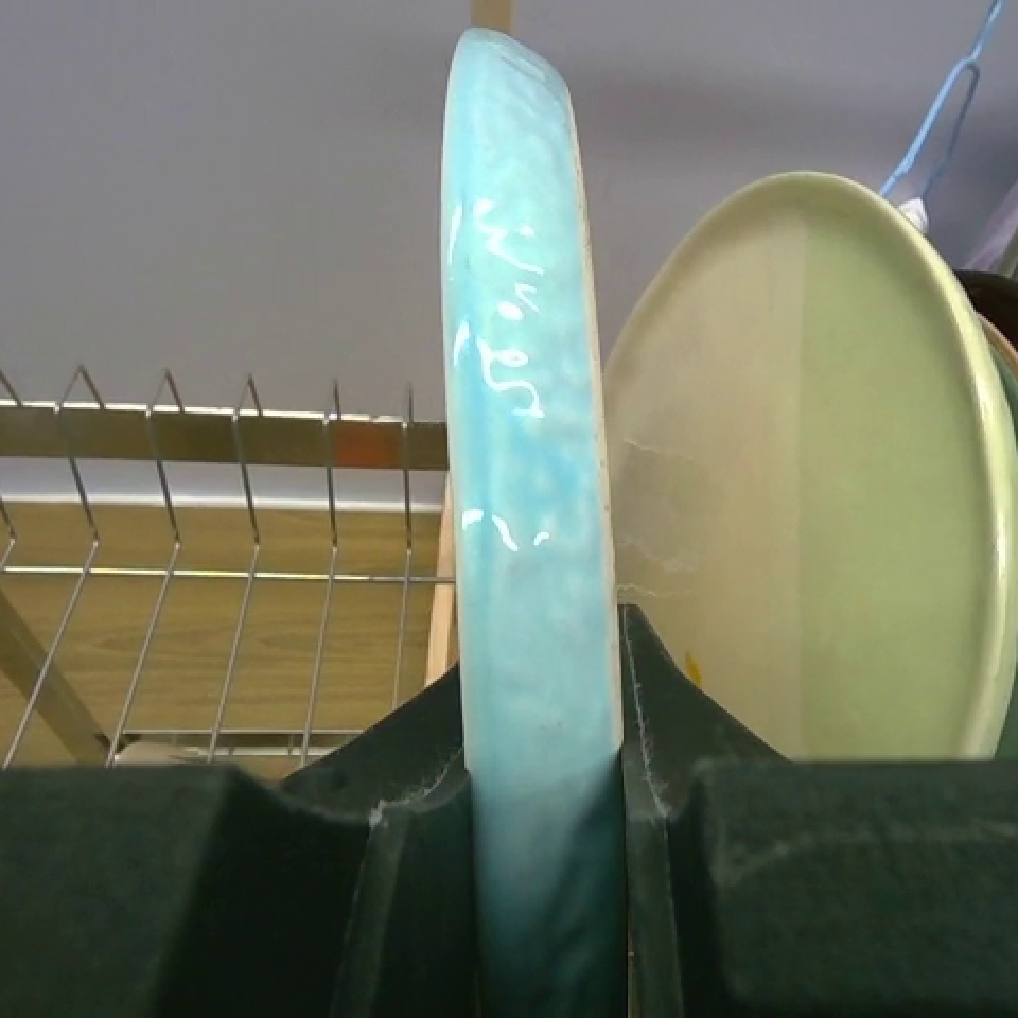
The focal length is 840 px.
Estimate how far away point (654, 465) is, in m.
0.29
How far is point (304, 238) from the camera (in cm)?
58.5
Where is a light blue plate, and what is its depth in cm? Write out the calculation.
Pixel: (522, 359)
Edges: (457, 526), (608, 518)
Size in pixels = √((608 − 457)² + (526 − 518)²) = 151 px
True size ≈ 1.5 cm
Depth = focal length × true size / size in pixels = 840 × 1.5 / 151 = 8.3 cm
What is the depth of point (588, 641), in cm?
8.1
